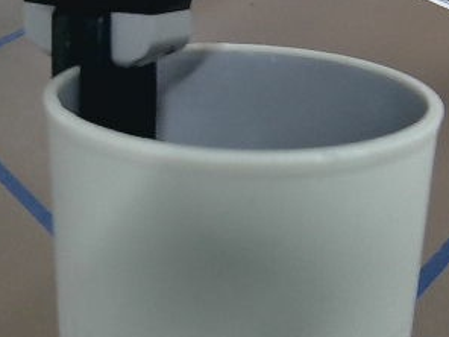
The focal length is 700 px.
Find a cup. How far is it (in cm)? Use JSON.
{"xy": [238, 249], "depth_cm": 13.3}
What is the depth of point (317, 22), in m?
0.634
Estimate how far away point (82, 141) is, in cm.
14.2
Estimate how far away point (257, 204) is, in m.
0.130
